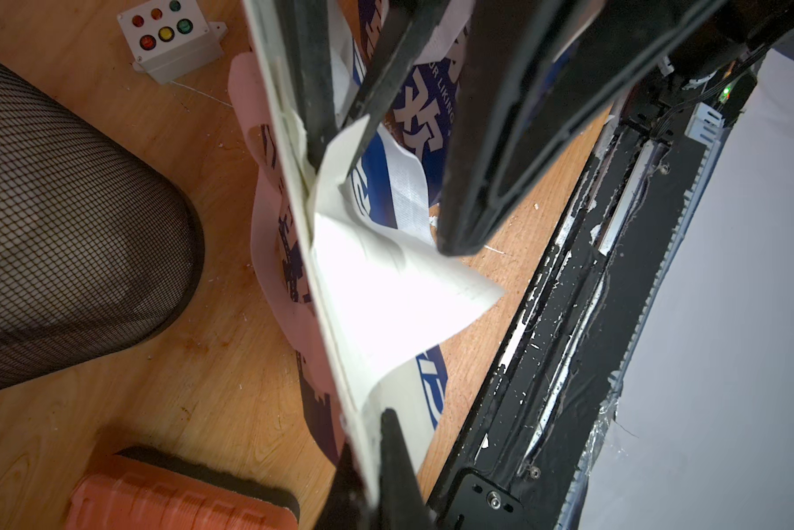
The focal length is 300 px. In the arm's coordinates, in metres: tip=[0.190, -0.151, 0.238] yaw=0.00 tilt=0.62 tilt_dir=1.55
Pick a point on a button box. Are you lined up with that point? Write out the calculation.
Button box: at (172, 41)
Where the gripper would land if lowered straight down: (372, 340)
Error right in the image ~ -0.212 m
Error up in the image ~ 0.294 m
Image right, in the arm's axes = (cos(yaw), sin(yaw)) = (cos(0.00), sin(0.00)) = (1.000, 0.000)
Image up, in the arm's axes = (-sin(yaw), cos(yaw)) = (0.000, 1.000)
Move = error right * image right + error up * image up = -0.212 * (1.000, 0.000) + 0.294 * (0.000, 1.000) = (-0.212, 0.294) m
New position = tip + move = (0.190, -0.151) + (-0.212, 0.294) = (-0.022, 0.143) m
Distance to move = sqrt((-0.212)**2 + 0.294**2) = 0.362 m
Lined up (within 0.02 m)? 0.362 >= 0.02, so no
